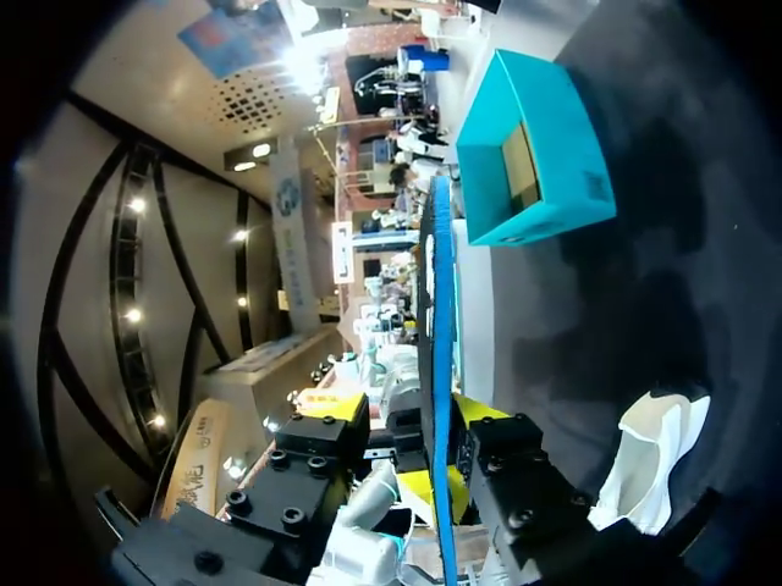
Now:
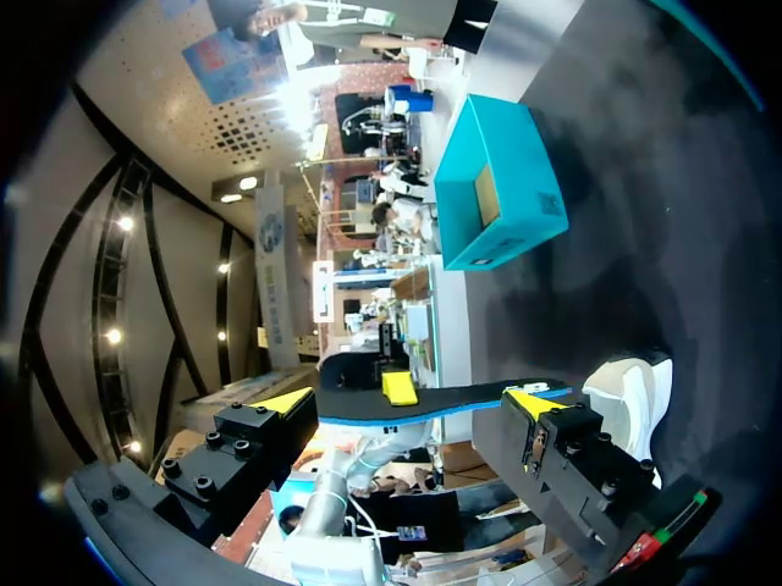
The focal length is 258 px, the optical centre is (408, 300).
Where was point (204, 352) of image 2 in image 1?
[225, 320]
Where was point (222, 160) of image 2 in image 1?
[233, 131]
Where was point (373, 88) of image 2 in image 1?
[385, 49]
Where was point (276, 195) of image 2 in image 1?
[291, 160]
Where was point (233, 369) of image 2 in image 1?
[255, 333]
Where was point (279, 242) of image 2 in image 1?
[296, 205]
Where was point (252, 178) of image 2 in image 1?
[265, 146]
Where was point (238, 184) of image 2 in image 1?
[251, 153]
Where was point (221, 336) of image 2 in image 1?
[242, 302]
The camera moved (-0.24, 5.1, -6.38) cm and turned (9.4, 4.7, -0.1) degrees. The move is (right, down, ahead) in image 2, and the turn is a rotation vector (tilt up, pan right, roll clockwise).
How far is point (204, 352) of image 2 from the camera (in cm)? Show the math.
Match in image 1: (225, 320)
Lens distortion: too large to triangulate
Estimated depth: about 442.8 cm
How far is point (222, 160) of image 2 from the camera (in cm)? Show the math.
Match in image 1: (233, 131)
Lens distortion: too large to triangulate
Estimated depth: about 458.5 cm
